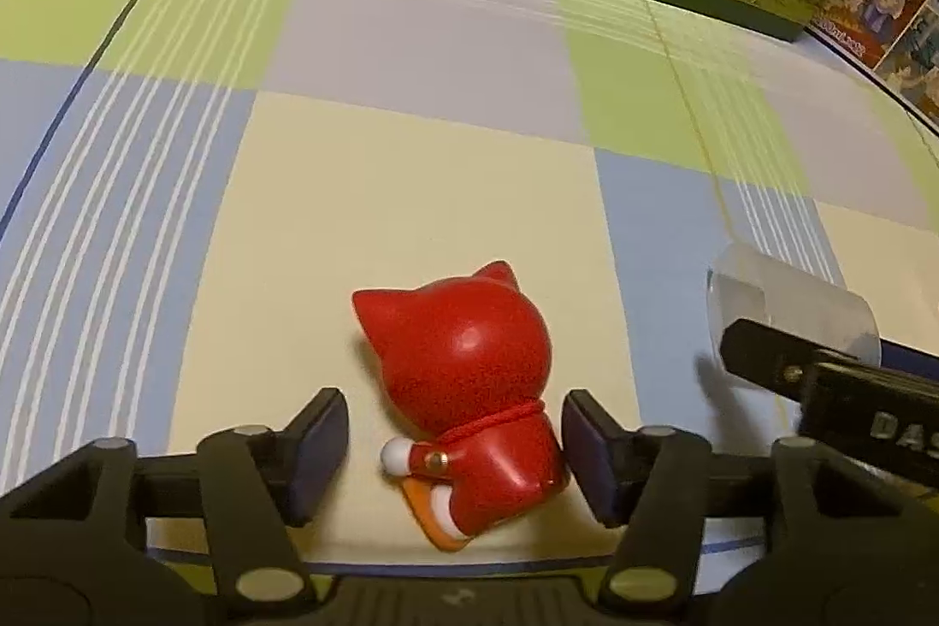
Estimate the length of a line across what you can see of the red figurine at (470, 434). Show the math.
True span ≈ 6.1 cm
Endpoints: (443, 279), (487, 528)
Apparent span = √((487 − 443)² + (528 − 279)²) = 253 px
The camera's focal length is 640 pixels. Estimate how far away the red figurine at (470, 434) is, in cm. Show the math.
Depth = focal length × true span ÷ apparent span = 640 × 6.1 ÷ 253 = 15.4 cm
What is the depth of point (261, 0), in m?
0.270
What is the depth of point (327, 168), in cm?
22.4
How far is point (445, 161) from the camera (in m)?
0.244
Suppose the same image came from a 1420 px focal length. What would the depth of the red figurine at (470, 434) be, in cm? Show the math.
Depth = focal length × true span ÷ apparent span = 1420 × 6.1 ÷ 253 = 34.2 cm
